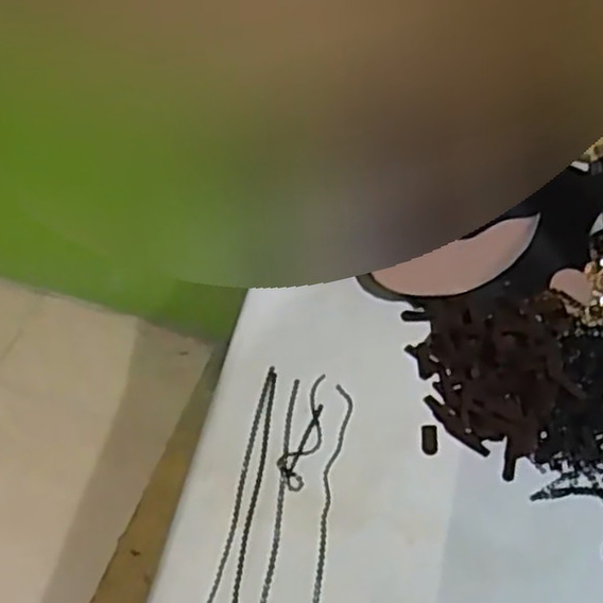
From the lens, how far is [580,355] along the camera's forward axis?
27.32 inches

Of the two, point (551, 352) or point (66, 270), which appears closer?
point (551, 352)

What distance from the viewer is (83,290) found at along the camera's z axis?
181.8 cm

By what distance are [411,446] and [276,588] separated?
0.167m

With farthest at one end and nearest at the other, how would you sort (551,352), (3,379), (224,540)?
(3,379)
(551,352)
(224,540)

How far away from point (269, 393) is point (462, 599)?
0.776ft

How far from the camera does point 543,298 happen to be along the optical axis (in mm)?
736

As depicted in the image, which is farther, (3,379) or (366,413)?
(3,379)

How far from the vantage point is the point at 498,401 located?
0.675 m

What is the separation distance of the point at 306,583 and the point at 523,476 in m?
0.208

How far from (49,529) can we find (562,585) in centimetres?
111.4

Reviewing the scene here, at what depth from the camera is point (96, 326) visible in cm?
169.4

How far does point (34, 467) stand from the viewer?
1.535m

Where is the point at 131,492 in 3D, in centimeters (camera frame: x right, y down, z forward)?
(-32.7, 36.8, 146.6)

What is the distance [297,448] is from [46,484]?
3.330 ft

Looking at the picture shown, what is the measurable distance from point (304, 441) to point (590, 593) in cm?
26.2

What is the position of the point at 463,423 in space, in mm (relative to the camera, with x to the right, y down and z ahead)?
(143, 108, 673)

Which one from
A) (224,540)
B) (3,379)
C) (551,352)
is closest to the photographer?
(224,540)

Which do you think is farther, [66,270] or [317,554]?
[66,270]

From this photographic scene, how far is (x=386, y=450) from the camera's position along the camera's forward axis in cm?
66.2

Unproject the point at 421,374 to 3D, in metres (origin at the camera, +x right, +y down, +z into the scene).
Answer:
(0.112, 0.069, 0.710)

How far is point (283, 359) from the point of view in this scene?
707 millimetres

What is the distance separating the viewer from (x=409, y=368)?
713mm
